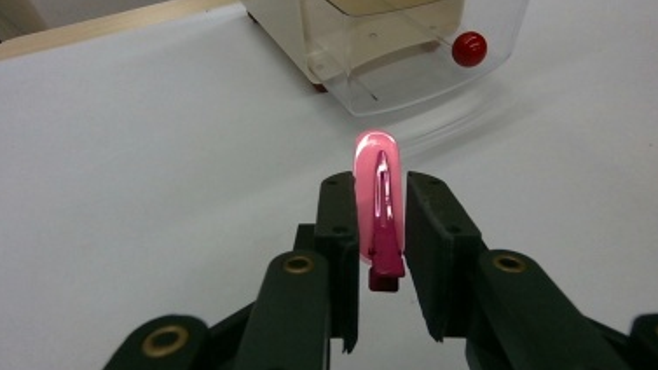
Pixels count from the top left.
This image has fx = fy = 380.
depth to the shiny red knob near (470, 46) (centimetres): 18.9
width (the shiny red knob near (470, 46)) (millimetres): 16
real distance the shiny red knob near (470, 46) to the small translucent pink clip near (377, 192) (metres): 0.119
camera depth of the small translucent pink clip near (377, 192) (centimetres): 10.9
